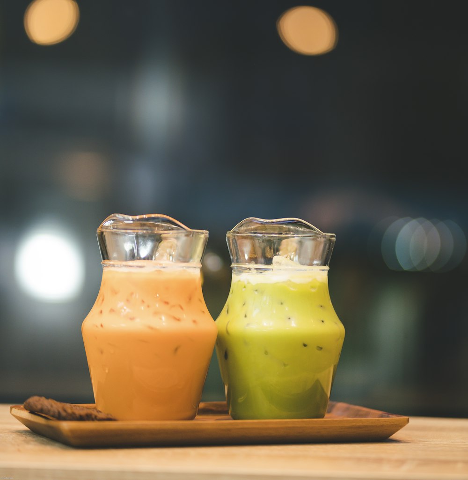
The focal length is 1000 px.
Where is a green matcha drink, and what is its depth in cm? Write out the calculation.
Pixel: (279, 343)
Opposite edges: (274, 418), (291, 262)
Size in the image = sqrt((291 - 274)**2 + (418 - 262)**2) = 157 px
Actual size ~ 10.9 cm
Depth = focal length * actual size / size in the image = 1000 * 10.9 / 157 = 69.4 cm
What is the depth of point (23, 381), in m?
0.880
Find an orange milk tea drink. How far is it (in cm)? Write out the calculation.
Pixel: (149, 320)
Opposite edges: (148, 418), (149, 215)
Size in the image = sqrt((149 - 148)**2 + (418 - 215)**2) = 203 px
Actual size ~ 13.7 cm
Depth = focal length * actual size / size in the image = 1000 * 13.7 / 203 = 67.5 cm
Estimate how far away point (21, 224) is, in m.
0.889
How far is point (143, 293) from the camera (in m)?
0.669
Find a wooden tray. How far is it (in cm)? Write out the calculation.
Pixel: (217, 427)
Opposite edges: (21, 422), (407, 422)
Size in the image = 407 - 21 = 386 px
Actual size ~ 25.1 cm
Depth = focal length * actual size / size in the image = 1000 * 25.1 / 386 = 65.0 cm
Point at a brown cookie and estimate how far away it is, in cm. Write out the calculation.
Pixel: (64, 410)
Opposite edges: (24, 403), (116, 418)
Size in the image = sqrt((116 - 24)**2 + (418 - 403)**2) = 93 px
Actual size ~ 6.0 cm
Depth = focal length * actual size / size in the image = 1000 * 6.0 / 93 = 64.5 cm
